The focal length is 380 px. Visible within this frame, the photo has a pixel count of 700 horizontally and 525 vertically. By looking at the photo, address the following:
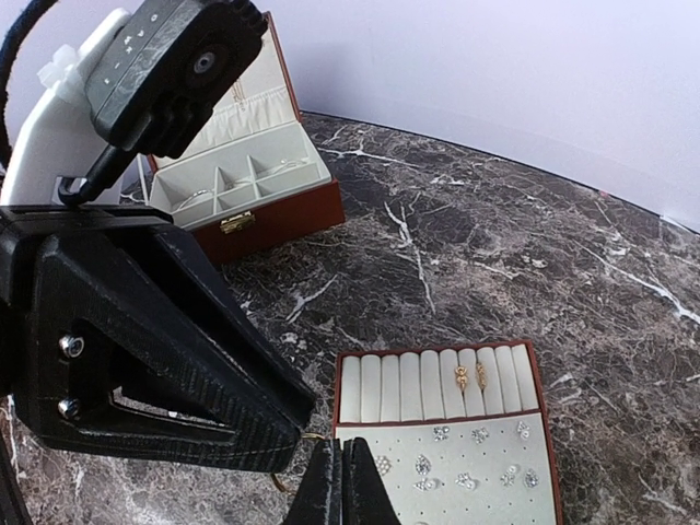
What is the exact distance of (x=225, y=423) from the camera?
0.285ft

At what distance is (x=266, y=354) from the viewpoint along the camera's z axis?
0.331 feet

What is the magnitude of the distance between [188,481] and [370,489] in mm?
258

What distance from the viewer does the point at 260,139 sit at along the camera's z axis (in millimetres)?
506

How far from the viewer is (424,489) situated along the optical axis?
0.679ft

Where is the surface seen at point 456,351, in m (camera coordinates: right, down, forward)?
(0.092, 0.069, 0.280)

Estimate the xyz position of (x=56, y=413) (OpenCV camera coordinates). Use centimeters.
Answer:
(-7.7, 4.1, 7.6)

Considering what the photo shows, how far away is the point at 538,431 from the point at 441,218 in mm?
260

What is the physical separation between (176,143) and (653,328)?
1.302 feet

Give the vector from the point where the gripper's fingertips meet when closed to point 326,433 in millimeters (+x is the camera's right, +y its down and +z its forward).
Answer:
(-11, 79, 175)

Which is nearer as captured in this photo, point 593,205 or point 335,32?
point 593,205

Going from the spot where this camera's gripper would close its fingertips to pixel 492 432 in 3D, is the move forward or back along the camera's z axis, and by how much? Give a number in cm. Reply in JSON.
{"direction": "forward", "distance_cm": 13.2}

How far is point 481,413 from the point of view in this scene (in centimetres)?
23.9

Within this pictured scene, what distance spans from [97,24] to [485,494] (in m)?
0.823

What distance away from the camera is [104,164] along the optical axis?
97mm

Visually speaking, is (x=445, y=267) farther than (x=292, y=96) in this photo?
No

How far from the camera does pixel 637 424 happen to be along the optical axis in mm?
216

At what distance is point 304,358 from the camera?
1.049 ft

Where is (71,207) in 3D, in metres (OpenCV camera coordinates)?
(-0.086, -0.018, 0.098)

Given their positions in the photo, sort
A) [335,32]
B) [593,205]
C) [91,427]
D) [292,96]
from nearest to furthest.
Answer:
[91,427] < [593,205] < [292,96] < [335,32]

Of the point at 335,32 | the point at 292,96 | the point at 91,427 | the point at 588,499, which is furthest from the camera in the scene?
the point at 335,32

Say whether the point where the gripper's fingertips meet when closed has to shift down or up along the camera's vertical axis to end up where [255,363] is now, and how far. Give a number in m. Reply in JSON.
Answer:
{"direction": "up", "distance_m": 0.024}

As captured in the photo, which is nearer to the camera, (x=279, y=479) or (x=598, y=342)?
(x=279, y=479)

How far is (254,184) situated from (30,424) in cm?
40.9

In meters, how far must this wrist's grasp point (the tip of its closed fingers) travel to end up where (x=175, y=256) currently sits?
0.074

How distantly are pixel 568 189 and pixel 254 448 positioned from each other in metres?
0.476

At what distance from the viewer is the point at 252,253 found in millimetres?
422
